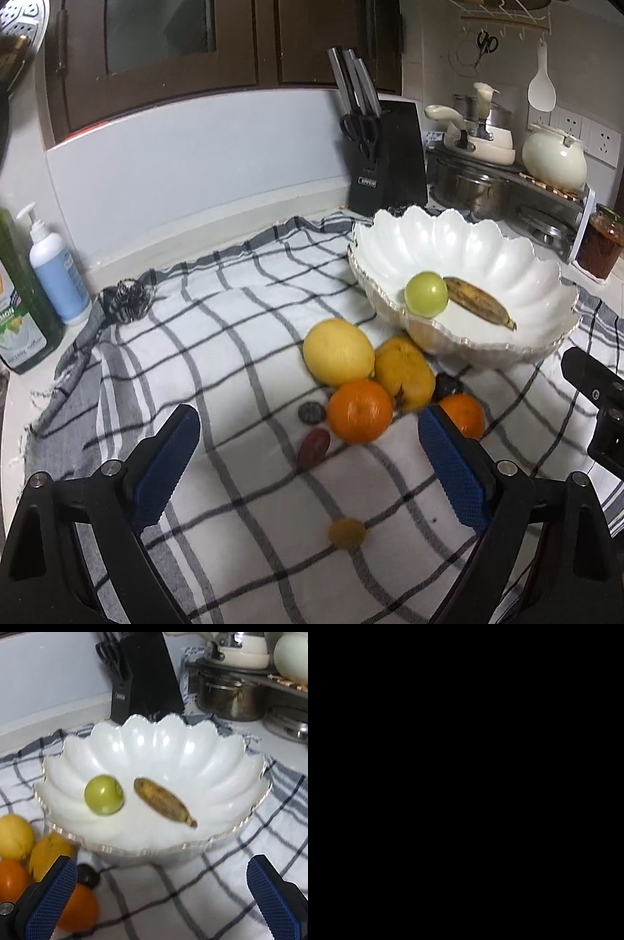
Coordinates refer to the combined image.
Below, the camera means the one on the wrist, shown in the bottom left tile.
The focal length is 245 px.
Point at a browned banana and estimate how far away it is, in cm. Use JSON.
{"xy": [164, 801], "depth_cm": 28.8}
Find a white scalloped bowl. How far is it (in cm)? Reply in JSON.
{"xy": [197, 752], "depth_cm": 38.5}
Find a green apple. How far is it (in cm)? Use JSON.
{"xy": [104, 793], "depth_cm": 27.8}
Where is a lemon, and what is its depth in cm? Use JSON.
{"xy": [12, 836], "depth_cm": 22.1}
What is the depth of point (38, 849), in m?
0.22
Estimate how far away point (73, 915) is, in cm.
17.5
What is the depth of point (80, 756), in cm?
35.4
